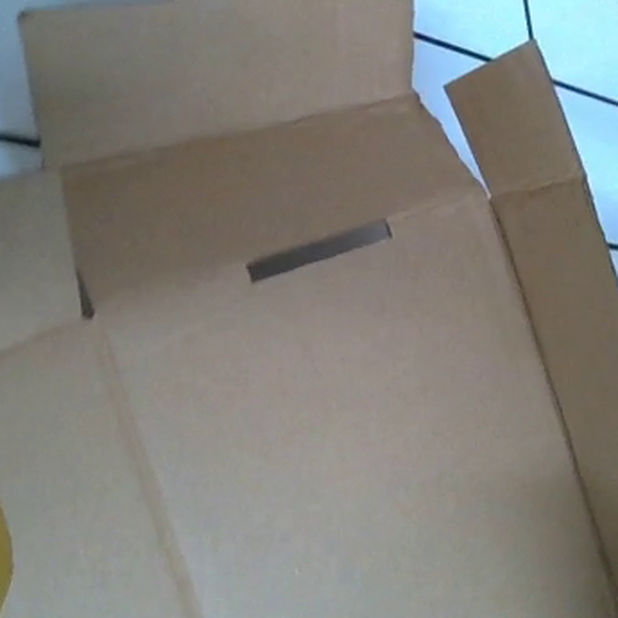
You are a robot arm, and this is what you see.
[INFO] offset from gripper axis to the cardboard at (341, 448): 0.5 centimetres to the left and 11.2 centimetres down
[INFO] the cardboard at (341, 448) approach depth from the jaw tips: 14.8 centimetres
